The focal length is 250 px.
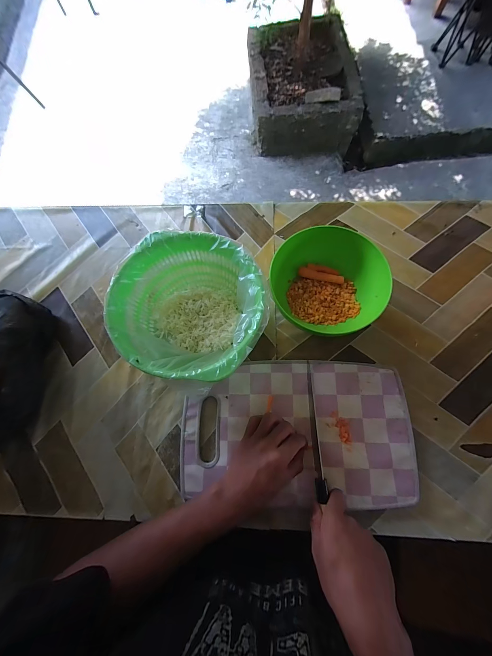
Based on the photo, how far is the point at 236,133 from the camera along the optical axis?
1888 mm

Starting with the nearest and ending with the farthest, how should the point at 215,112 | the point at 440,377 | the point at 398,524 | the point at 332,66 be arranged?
the point at 398,524 → the point at 440,377 → the point at 332,66 → the point at 215,112

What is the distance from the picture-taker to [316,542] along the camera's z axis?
1.033ft

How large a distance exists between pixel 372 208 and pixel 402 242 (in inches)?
3.73

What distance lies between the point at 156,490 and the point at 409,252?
62.3 centimetres

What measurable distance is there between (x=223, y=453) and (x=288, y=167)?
6.532 ft

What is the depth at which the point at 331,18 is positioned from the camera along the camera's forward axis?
1785 millimetres

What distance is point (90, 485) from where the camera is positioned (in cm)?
39.9

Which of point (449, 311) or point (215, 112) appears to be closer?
point (449, 311)

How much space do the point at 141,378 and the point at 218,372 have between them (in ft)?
0.642

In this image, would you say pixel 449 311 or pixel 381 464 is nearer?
pixel 381 464

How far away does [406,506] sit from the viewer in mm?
365

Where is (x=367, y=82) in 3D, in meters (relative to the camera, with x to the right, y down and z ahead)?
(0.888, -1.799, 1.867)

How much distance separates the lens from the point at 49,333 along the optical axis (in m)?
0.461

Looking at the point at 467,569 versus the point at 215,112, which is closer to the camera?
the point at 467,569

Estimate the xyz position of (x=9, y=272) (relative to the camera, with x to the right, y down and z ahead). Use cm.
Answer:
(-49.1, -11.4, 52.8)

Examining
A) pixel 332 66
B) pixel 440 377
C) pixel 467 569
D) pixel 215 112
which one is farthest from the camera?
pixel 215 112

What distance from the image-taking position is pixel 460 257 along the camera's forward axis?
491 millimetres

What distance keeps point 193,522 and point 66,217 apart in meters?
0.642

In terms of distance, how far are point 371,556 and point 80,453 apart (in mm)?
434

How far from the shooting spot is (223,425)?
415 millimetres

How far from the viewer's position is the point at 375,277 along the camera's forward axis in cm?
42.0

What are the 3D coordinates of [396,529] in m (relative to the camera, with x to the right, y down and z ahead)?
(0.218, 0.292, 0.369)
